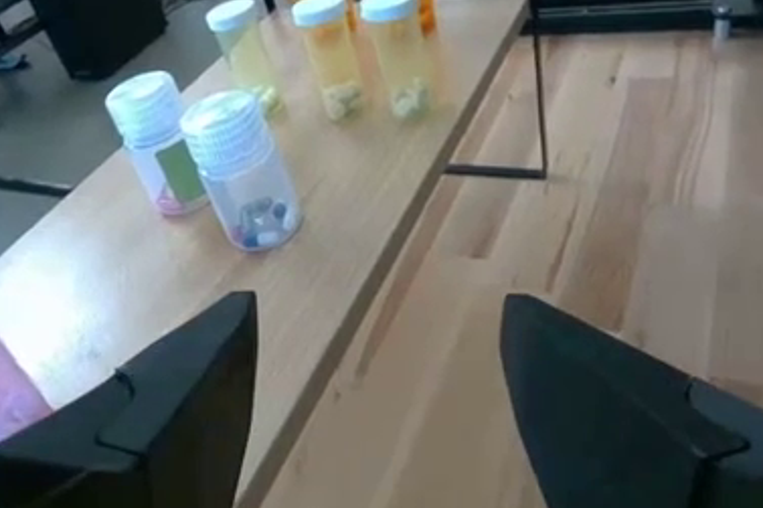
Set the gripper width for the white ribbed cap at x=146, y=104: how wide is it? 3.1 cm
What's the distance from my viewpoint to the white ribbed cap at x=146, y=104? 28.3 cm
